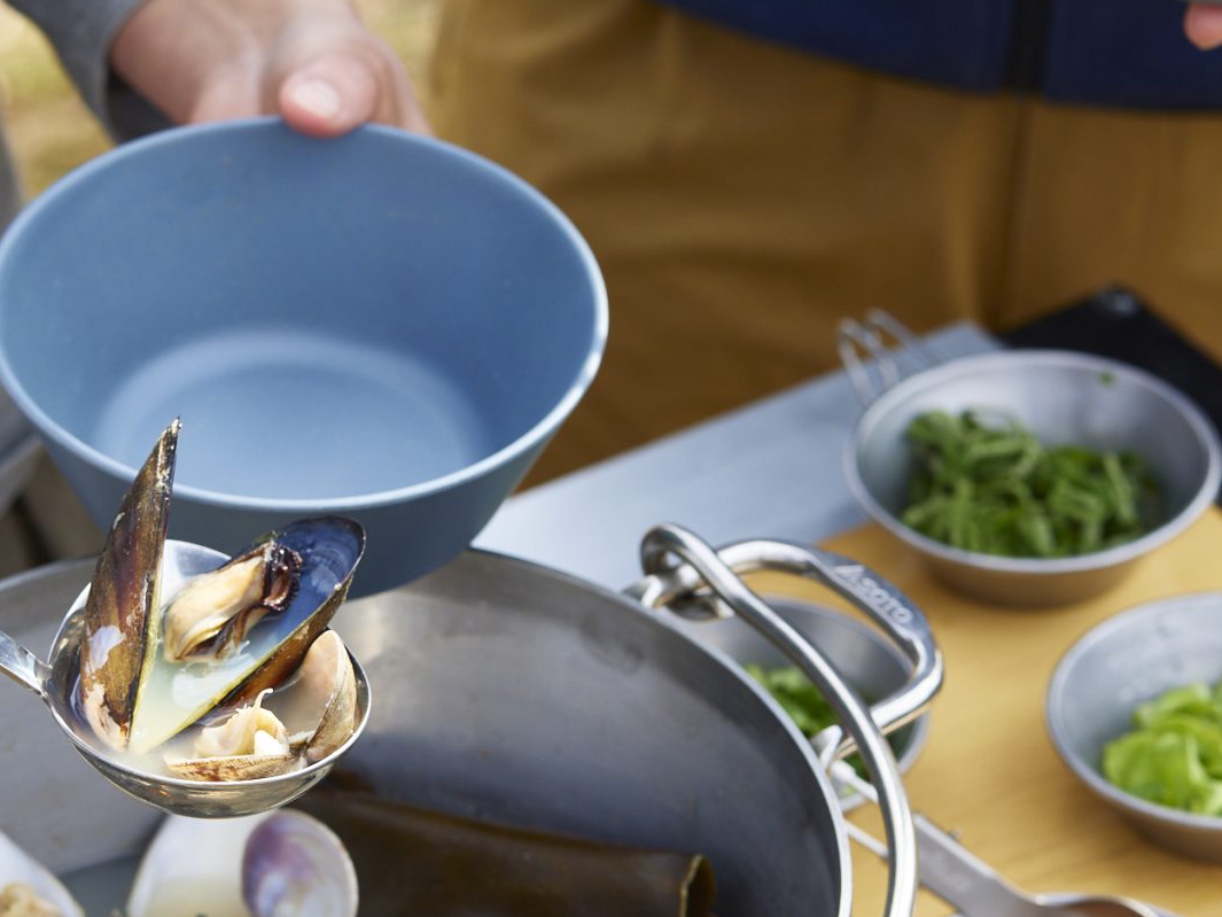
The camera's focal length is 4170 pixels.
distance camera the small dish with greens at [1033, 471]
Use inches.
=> approximately 48.6 in
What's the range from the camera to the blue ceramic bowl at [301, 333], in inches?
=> approximately 42.2 in
